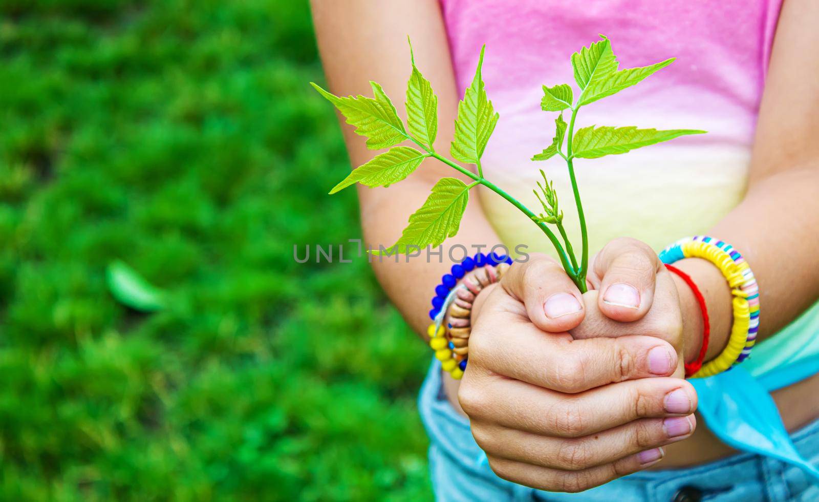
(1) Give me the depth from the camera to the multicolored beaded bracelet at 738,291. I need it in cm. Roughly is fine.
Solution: It's 48 centimetres away.
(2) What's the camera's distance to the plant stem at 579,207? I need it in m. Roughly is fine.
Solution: 0.40 metres, roughly.
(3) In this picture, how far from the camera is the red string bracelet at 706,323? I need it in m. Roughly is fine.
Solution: It's roughly 0.47 metres from the lens.
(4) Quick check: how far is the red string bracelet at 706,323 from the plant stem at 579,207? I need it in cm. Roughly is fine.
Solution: My estimate is 9 centimetres.
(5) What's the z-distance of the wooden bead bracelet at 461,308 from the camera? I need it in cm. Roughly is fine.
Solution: Roughly 49 centimetres from the viewpoint.
